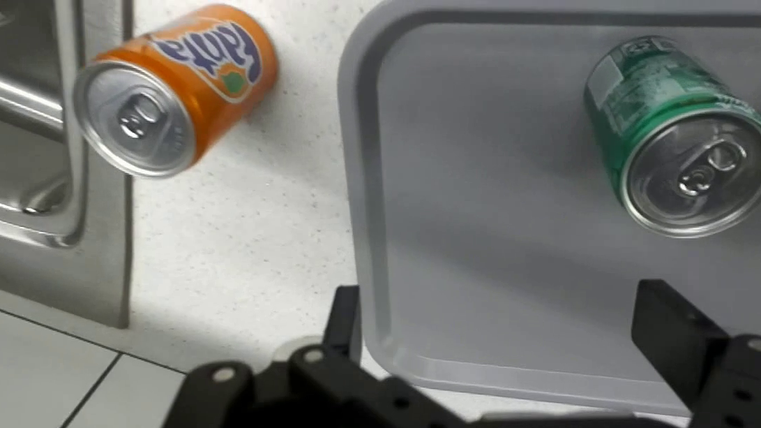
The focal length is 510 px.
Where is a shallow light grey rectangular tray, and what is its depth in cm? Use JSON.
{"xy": [504, 250], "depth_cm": 35.1}
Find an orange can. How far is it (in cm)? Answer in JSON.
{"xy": [166, 89], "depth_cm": 21.0}
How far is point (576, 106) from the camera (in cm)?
28.6
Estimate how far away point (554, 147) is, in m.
0.302
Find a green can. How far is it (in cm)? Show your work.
Position in the image: (687, 142)
Edge pixels: (621, 201), (721, 82)
Span in the image = sqrt((721 - 621)**2 + (201 - 82)**2) = 155 px
Physical span ~ 5.8 cm
Distance from the camera = focal length * physical span / span in the image = 510 * 5.8 / 155 = 19.1 cm
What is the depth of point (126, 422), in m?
0.449
